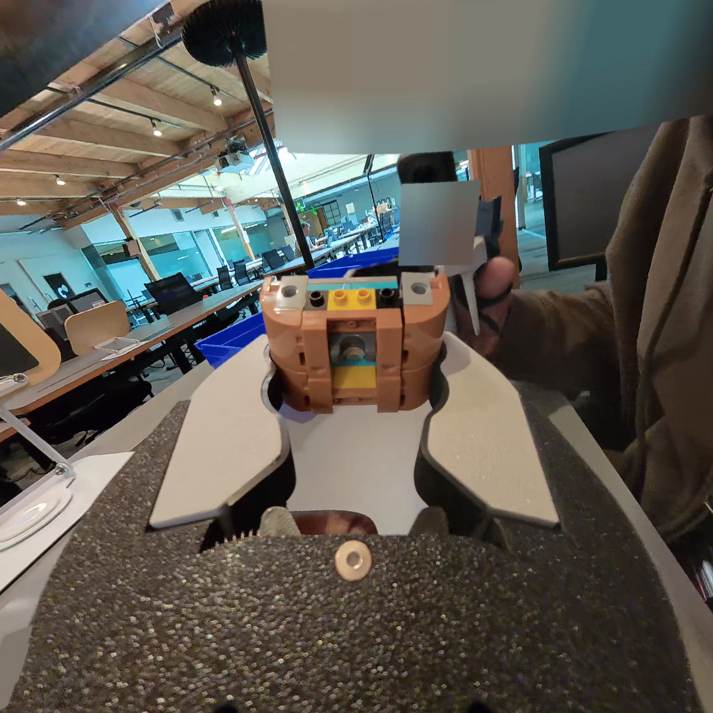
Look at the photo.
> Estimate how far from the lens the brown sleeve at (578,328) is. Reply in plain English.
The estimated depth of the brown sleeve at (578,328) from the camera is 317mm.
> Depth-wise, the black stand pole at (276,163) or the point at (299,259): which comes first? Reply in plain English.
Of the black stand pole at (276,163) and the point at (299,259), nearest the camera position is the black stand pole at (276,163).
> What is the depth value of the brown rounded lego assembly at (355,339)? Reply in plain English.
The camera's distance to the brown rounded lego assembly at (355,339) comes out to 105mm.
